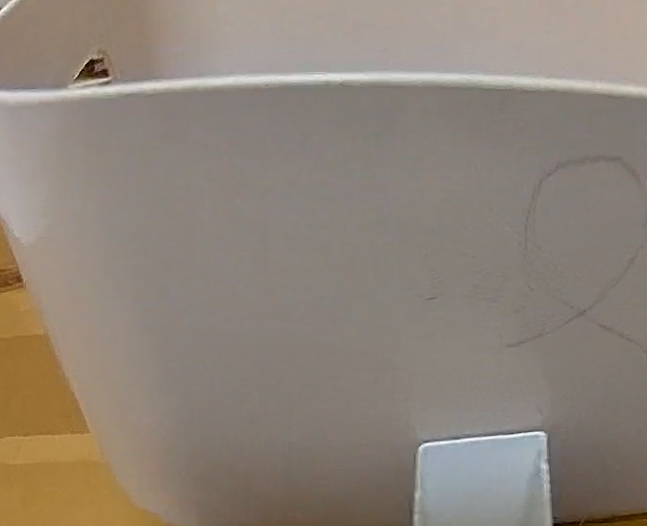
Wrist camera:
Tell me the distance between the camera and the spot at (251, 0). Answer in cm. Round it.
26 cm or so.
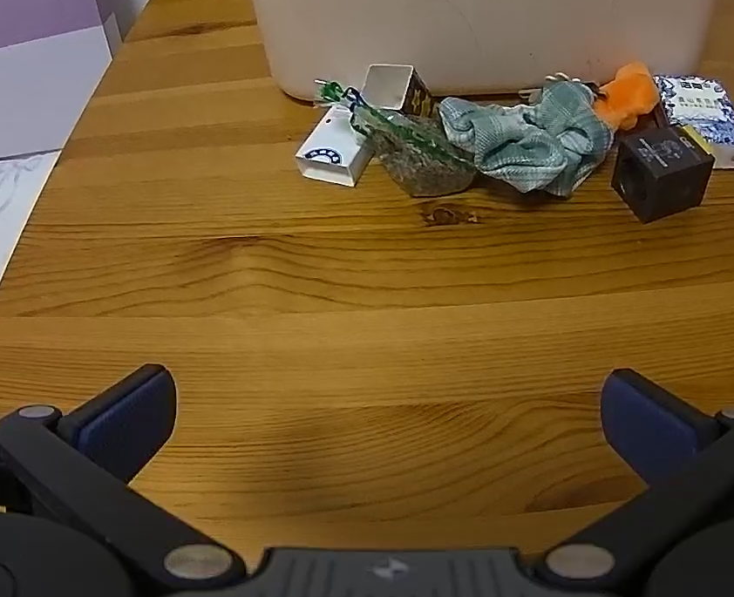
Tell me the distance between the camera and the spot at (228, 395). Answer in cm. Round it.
26 cm or so.
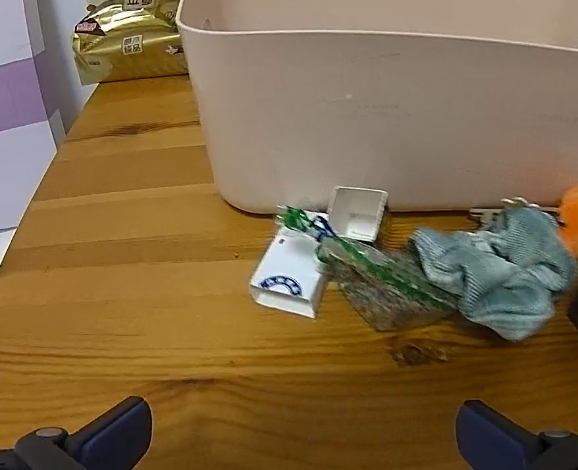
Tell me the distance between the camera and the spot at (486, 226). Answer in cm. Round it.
26 cm or so.
